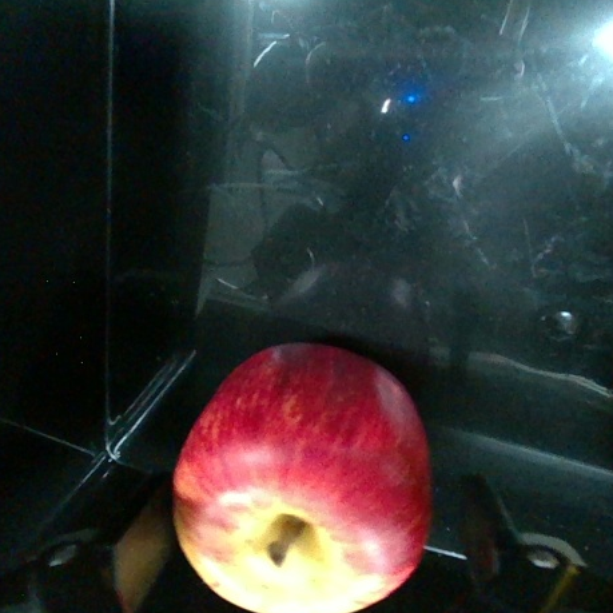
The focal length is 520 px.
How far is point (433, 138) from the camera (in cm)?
14.4
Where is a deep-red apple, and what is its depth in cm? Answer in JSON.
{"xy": [303, 482], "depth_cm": 12.0}
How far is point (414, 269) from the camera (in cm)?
16.1
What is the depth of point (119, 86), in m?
0.150
